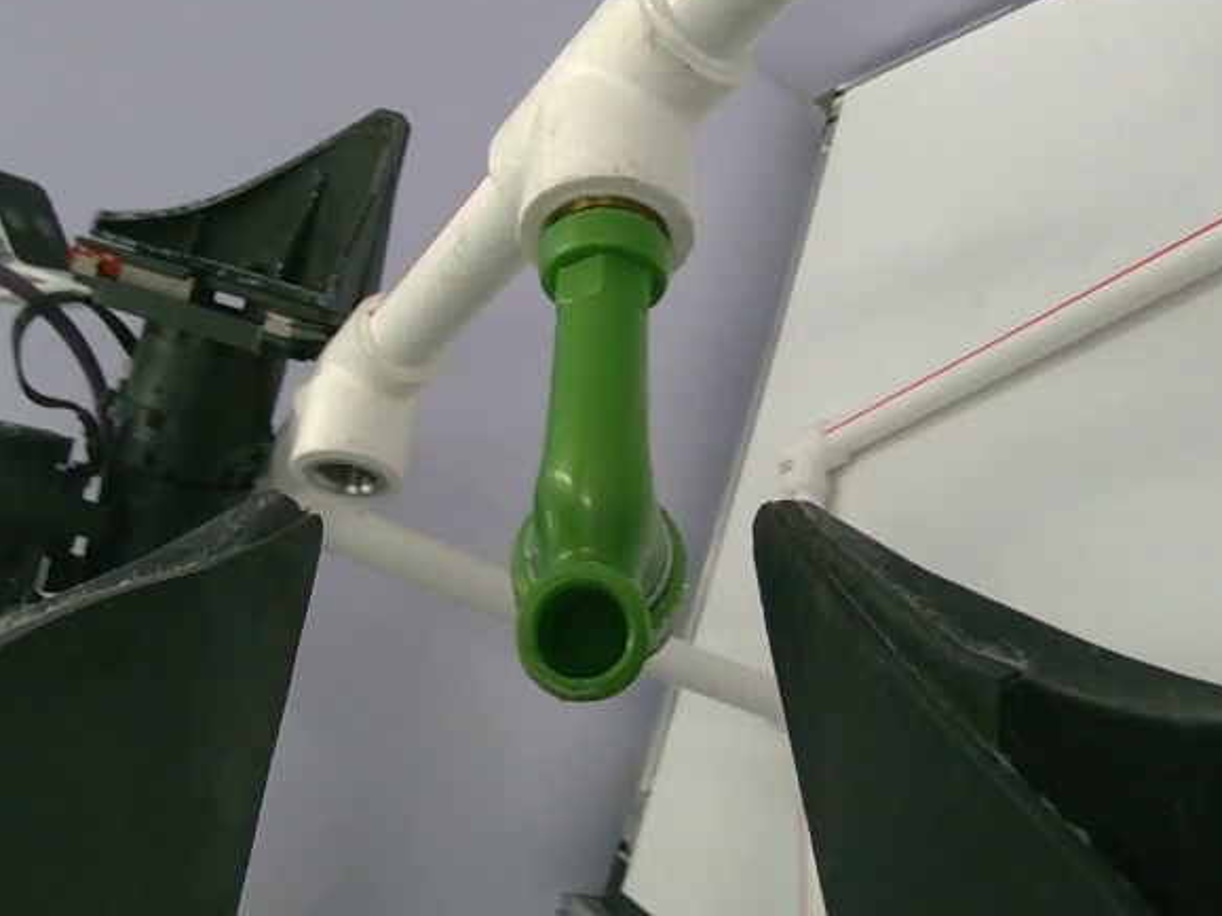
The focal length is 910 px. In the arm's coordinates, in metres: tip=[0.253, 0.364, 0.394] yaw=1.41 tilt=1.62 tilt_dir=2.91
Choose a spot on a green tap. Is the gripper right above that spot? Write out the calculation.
Green tap: pixel (592, 452)
Going straight down, the gripper lands at: (576, 533)
Offset right in the picture ≈ 0.005 m
Offset up in the picture ≈ 0.014 m
Picture right, in the arm's axes = (cos(yaw), sin(yaw)) = (cos(1.41), sin(1.41)) = (0.160, 0.987)
Picture up, in the arm's axes = (-sin(yaw), cos(yaw)) = (-0.987, 0.160)
Move = offset right · picture right + offset up · picture up = 0.005 · (0.160, 0.987) + 0.014 · (-0.987, 0.160) = (-0.013, 0.007) m
Target = tip + move = (0.253, 0.364) + (-0.013, 0.007) = (0.240, 0.371) m
Distance to move = √((-0.013)² + 0.007²) = 0.015 m
Lined up (within 0.02 m)? 0.015 < 0.02, so yes
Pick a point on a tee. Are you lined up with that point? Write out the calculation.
Tee: pixel (615, 125)
Going straight down, the gripper lands at: (576, 533)
Offset right in the picture ≈ 0.032 m
Offset up in the picture ≈ 0.077 m
Picture right, in the arm's axes = (cos(yaw), sin(yaw)) = (cos(1.41), sin(1.41)) = (0.160, 0.987)
Picture up, in the arm's axes = (-sin(yaw), cos(yaw)) = (-0.987, 0.160)
Move = offset right · picture right + offset up · picture up = 0.032 · (0.160, 0.987) + 0.077 · (-0.987, 0.160) = (-0.071, 0.044) m
Target = tip + move = (0.253, 0.364) + (-0.071, 0.044) = (0.182, 0.408) m
Distance to move = √((-0.071)² + 0.044²) = 0.084 m
Lined up (within 0.02 m)? 0.084 ≥ 0.02, so no
